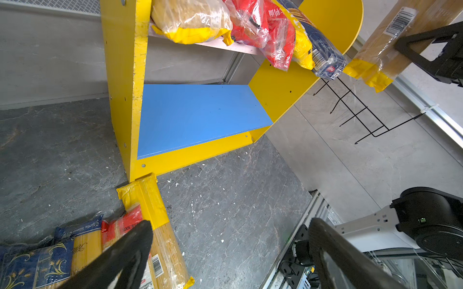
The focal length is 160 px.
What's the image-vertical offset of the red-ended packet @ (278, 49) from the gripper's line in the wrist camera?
Up 3.5 inches
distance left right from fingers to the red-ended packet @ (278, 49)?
Right 2.9 inches
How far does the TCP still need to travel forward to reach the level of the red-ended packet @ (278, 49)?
8.0 inches
